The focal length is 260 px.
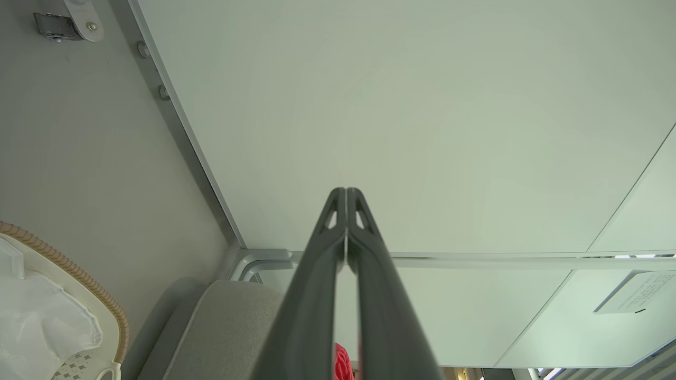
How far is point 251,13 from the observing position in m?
0.432
